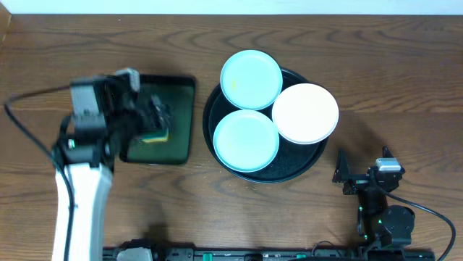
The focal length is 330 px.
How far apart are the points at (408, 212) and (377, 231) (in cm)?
6.7
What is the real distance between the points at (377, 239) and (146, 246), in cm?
46.1
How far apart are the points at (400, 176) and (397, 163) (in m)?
0.029
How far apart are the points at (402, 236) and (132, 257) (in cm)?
50.1
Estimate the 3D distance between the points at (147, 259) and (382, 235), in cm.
45.5
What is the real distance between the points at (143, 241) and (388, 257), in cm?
49.6
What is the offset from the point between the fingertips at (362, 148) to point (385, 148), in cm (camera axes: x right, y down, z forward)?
4.8, 0.1, -1.2
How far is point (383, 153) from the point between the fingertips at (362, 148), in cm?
5.0
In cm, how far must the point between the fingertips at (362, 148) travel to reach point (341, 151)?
5.4
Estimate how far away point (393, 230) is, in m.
0.582
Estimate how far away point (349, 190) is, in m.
0.714
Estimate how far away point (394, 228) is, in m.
0.583
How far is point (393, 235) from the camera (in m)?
0.578
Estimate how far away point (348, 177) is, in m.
0.703
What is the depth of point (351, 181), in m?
0.689
